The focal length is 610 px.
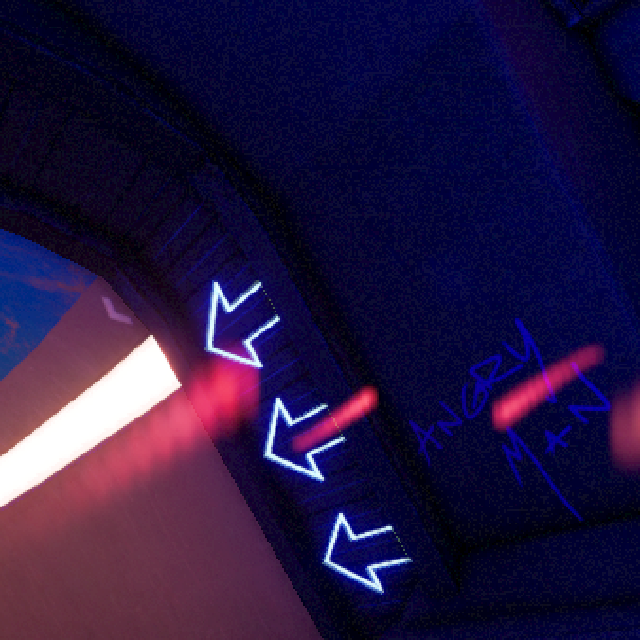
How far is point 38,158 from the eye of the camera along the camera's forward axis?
667 centimetres

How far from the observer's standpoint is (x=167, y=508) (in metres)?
10.1

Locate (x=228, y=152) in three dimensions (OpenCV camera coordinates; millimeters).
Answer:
(-762, -1468, 6001)

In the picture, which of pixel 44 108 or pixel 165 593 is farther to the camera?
pixel 165 593

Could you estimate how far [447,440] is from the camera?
538cm

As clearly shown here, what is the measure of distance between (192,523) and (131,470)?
1395 millimetres

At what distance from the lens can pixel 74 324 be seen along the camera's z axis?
9.10m

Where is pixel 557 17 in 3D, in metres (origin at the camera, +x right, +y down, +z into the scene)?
(2.07, -2.56, 5.32)

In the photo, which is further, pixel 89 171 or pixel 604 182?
pixel 89 171

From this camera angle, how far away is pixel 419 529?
552 centimetres

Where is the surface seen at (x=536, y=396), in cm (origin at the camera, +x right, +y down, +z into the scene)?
(176, 62, 465)

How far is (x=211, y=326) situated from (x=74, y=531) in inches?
271

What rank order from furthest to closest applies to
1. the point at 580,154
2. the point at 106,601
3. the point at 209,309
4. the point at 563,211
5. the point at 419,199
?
the point at 106,601, the point at 209,309, the point at 419,199, the point at 580,154, the point at 563,211

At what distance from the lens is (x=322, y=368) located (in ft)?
19.2

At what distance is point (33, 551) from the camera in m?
12.7

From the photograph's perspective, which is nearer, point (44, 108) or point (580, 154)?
point (580, 154)

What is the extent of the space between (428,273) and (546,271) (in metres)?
1.05

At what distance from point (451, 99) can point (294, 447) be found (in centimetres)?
398

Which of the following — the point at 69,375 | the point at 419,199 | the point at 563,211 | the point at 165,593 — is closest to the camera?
the point at 563,211

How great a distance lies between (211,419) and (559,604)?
4.44 meters

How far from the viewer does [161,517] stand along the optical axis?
10.2 meters

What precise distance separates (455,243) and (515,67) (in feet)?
4.22

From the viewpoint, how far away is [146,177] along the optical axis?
6.64 metres
